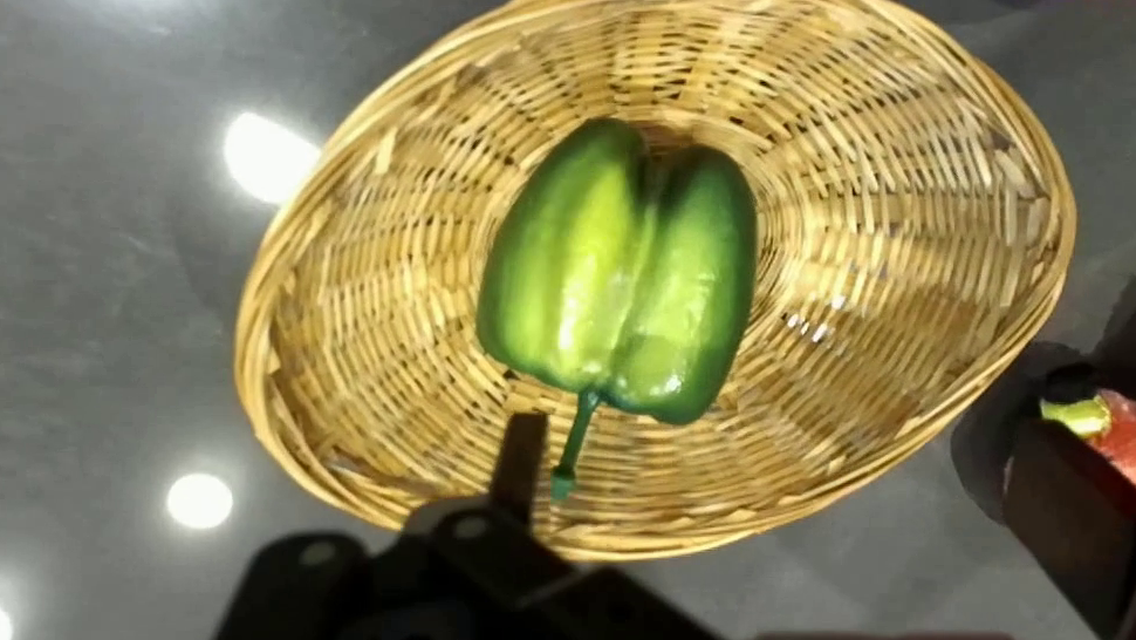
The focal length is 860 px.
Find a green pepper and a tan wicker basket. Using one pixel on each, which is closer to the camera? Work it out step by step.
Green pepper: at (617, 284), depth ≈ 22.9 cm
Tan wicker basket: at (737, 52), depth ≈ 26.0 cm
Depths: 22.9 < 26.0
Answer: green pepper
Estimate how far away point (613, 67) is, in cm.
26.3
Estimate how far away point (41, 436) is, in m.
0.304
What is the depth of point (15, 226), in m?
0.277
